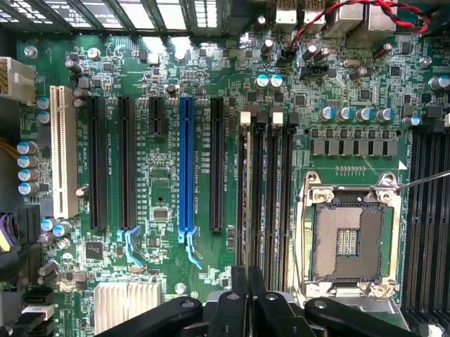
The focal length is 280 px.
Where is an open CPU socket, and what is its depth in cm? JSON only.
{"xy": [347, 239], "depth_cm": 20.1}
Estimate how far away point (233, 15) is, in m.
0.185
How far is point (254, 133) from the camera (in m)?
0.193
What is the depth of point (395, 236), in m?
0.203
